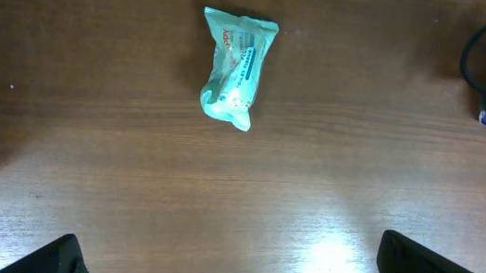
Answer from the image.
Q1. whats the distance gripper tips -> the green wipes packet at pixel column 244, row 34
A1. About 26.3 cm

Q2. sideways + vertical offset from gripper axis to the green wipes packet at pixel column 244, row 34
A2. 1.3 cm right and 3.6 cm up

